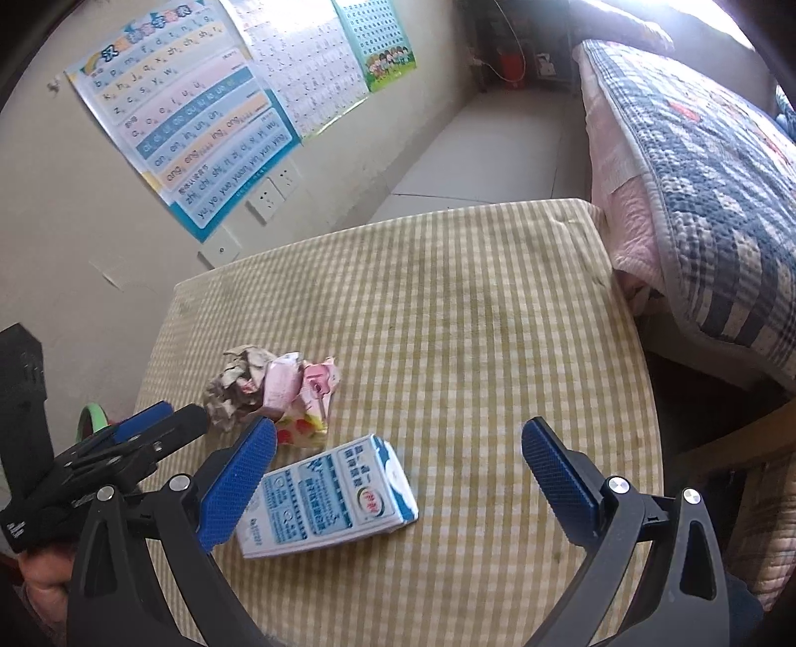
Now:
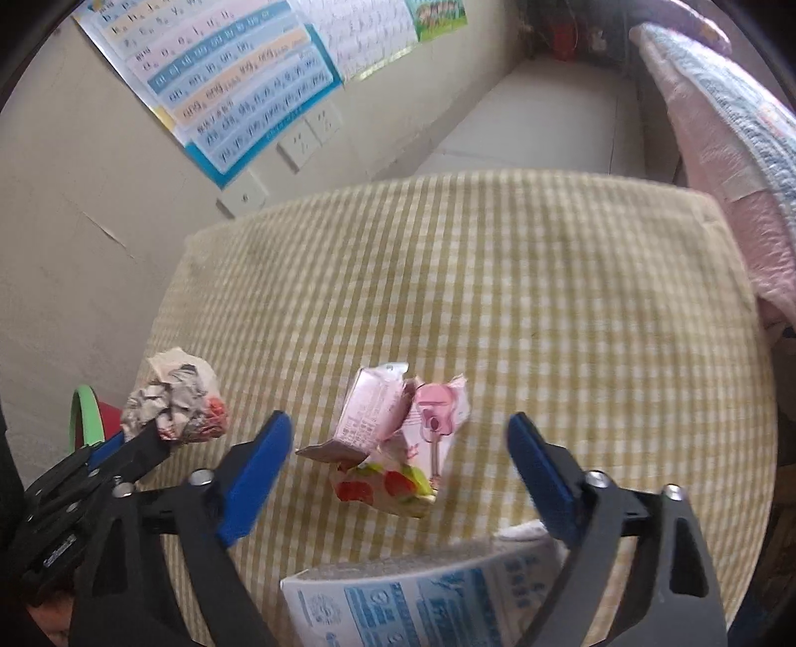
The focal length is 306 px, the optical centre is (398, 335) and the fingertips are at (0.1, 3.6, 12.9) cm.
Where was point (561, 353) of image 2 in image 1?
[409, 337]
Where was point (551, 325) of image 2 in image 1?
[404, 320]
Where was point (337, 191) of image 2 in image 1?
[281, 247]
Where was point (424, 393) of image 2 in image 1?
[309, 370]
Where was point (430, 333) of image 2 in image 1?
[327, 334]
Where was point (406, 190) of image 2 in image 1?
[324, 242]
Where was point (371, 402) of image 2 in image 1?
[279, 380]
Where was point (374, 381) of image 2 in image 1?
[279, 367]
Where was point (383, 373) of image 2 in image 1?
[284, 361]
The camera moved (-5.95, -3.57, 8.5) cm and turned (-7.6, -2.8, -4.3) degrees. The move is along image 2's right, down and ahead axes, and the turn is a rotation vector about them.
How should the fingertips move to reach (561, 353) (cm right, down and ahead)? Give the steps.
Same point in image 1: (409, 337)
Lens distortion: too large to triangulate
Depth by eye ~ 13.2 cm
Right of the camera ~ 7.8 cm
Down from the camera ~ 0.8 cm
From the fingertips = (right, down, depth) - fingertips = (7.8, 0.8, 13.2) - (0.1, 3.6, 12.9) = (7.7, -2.8, 0.3) cm
Between the fingers? no
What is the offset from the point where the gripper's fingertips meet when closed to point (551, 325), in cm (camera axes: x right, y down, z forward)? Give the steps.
Same point in image 1: (404, 320)
Lens distortion: too large to triangulate
Depth by eye ~ 13.9 cm
Right of the camera ~ 7.6 cm
Down from the camera ~ -0.5 cm
From the fingertips = (right, down, depth) - fingertips = (7.6, -0.5, 13.9) - (0.1, 3.6, 12.9) = (7.5, -4.1, 1.0) cm
Between the fingers? no
